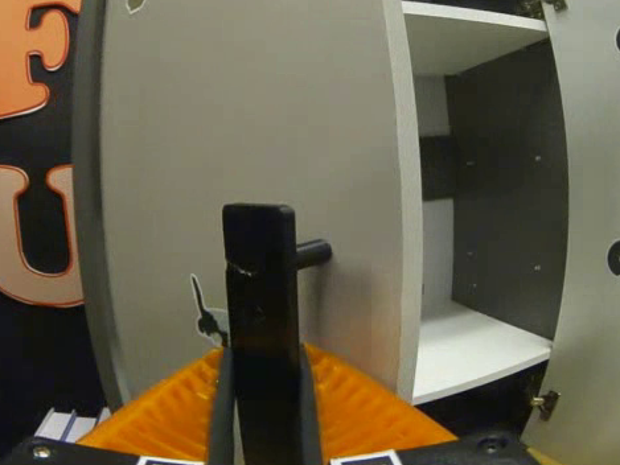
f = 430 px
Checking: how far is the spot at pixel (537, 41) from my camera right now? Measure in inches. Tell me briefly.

Measured from the camera, the spot at pixel (537, 41) is 6.1 in away.

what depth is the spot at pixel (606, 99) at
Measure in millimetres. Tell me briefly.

The z-distance from the camera to the spot at pixel (606, 99) is 127 mm.

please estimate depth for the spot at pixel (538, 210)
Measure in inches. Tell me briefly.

From the lens, the spot at pixel (538, 210) is about 7.3 in away.

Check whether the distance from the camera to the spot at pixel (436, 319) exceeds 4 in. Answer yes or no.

yes

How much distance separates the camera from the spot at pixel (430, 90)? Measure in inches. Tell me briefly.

The distance from the camera to the spot at pixel (430, 90) is 9.5 in.

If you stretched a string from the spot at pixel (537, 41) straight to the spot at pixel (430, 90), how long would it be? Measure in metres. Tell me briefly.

The spot at pixel (537, 41) and the spot at pixel (430, 90) are 0.090 m apart.

